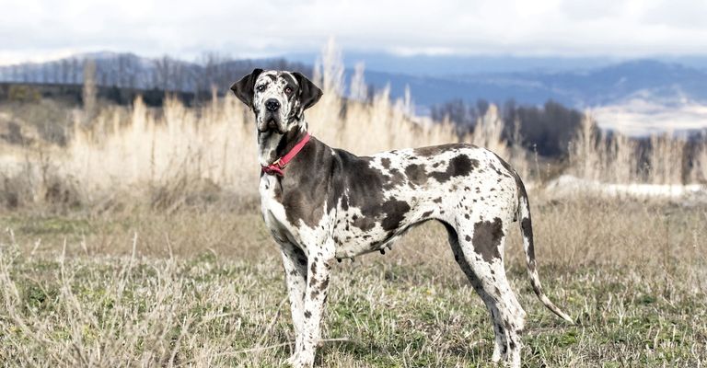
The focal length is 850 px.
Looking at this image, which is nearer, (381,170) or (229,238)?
(381,170)

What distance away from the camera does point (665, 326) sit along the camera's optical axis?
6.87 m

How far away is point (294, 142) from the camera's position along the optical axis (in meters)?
5.63

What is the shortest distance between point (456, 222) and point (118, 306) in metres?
2.37

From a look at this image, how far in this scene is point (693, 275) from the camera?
8.64 m

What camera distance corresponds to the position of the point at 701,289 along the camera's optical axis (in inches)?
328

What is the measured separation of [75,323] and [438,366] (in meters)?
2.50

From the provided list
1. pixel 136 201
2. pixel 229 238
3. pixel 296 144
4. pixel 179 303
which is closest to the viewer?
pixel 296 144

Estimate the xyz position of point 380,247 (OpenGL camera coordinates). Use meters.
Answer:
(0.19, -0.44, -5.88)

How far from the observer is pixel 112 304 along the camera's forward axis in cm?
711

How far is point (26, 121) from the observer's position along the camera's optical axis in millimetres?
56281

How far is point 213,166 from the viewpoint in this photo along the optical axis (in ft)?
54.1

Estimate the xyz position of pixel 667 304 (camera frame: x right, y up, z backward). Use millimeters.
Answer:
(2907, -1119, -7840)

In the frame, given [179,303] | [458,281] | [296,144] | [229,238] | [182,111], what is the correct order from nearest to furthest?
[296,144] < [179,303] < [458,281] < [229,238] < [182,111]

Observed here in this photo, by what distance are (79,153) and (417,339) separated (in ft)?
47.5

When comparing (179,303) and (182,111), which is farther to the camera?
(182,111)

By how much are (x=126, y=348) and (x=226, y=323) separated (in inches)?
82.8

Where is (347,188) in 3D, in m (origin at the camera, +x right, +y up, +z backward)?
(-0.04, -0.03, -5.74)

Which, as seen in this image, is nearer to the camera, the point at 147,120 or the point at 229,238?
the point at 229,238

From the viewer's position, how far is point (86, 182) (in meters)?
18.1

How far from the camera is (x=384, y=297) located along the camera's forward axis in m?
7.81

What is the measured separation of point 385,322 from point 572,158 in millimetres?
10471

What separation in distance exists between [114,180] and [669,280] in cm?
1234
